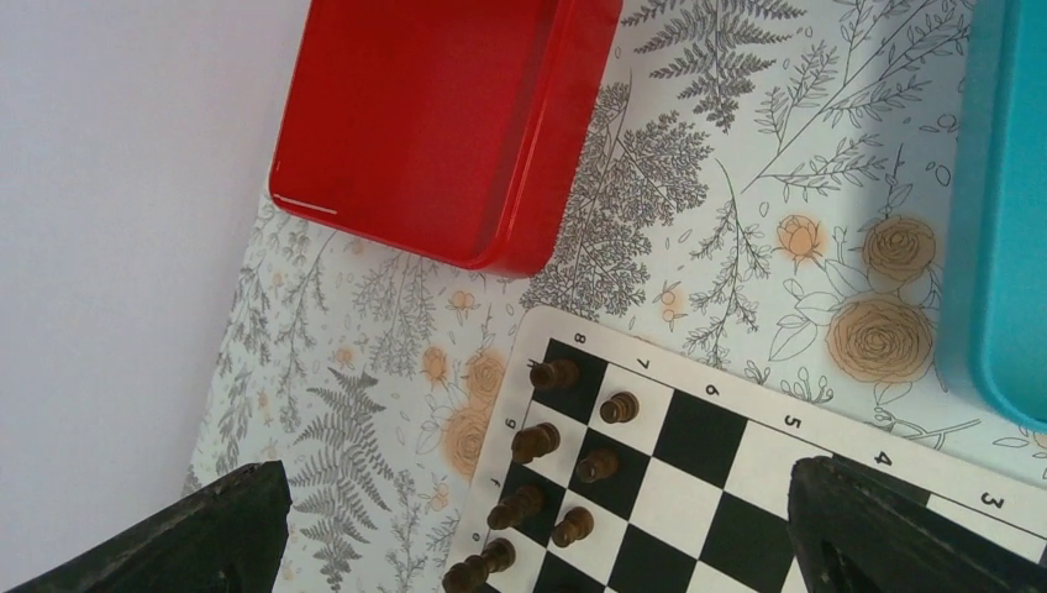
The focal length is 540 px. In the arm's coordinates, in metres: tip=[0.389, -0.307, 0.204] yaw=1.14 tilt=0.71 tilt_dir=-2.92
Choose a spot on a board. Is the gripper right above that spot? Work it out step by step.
Board: at (688, 534)
Spot straight below the gripper: (718, 401)
Error right in the image ≈ -0.018 m
Error up in the image ≈ -0.064 m
Image right, in the arm's axes = (cos(yaw), sin(yaw)) = (cos(1.14), sin(1.14)) = (0.418, 0.909)
Image up, in the arm's axes = (-sin(yaw), cos(yaw)) = (-0.909, 0.418)
Move = error right × image right + error up × image up = -0.018 × (0.418, 0.909) + (-0.064) × (-0.909, 0.418) = (0.051, -0.043) m
New position = tip + move = (0.389, -0.307) + (0.051, -0.043) = (0.440, -0.350) m
Length of the move = √(0.051² + (-0.043)²) = 0.067 m
Lined up (within 0.02 m)? 0.067 ≥ 0.02, so no
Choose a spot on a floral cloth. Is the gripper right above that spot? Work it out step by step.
Floral cloth: at (751, 247)
Spot straight below the gripper: (718, 401)
Error right in the image ≈ 0.019 m
Error up in the image ≈ 0.075 m
Image right, in the arm's axes = (cos(yaw), sin(yaw)) = (cos(1.14), sin(1.14)) = (0.418, 0.909)
Image up, in the arm's axes = (-sin(yaw), cos(yaw)) = (-0.909, 0.418)
Move = error right × image right + error up × image up = 0.019 × (0.418, 0.909) + 0.075 × (-0.909, 0.418) = (-0.060, 0.049) m
New position = tip + move = (0.389, -0.307) + (-0.060, 0.049) = (0.329, -0.258) m
Length of the move = √((-0.060)² + 0.049²) = 0.077 m
Lined up (within 0.02 m)? 0.077 ≥ 0.02, so no
